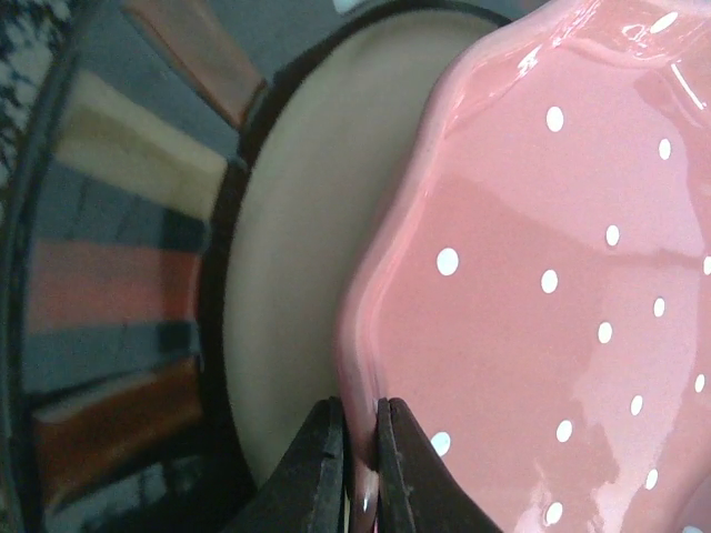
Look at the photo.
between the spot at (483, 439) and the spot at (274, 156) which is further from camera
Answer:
the spot at (483, 439)
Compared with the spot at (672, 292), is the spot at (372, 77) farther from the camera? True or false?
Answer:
false
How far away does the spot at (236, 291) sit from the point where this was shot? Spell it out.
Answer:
eight centimetres
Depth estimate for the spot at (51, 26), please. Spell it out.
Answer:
seven centimetres
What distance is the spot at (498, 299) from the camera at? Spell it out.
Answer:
twelve centimetres
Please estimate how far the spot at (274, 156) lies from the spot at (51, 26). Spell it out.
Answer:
four centimetres
